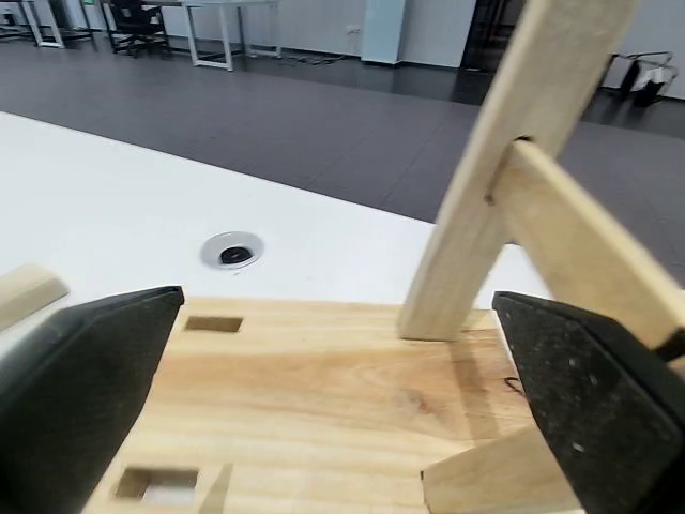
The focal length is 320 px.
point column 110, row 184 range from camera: 0.413 m
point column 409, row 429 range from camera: 0.178 m
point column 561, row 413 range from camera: 0.068 m
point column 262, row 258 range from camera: 0.317 m
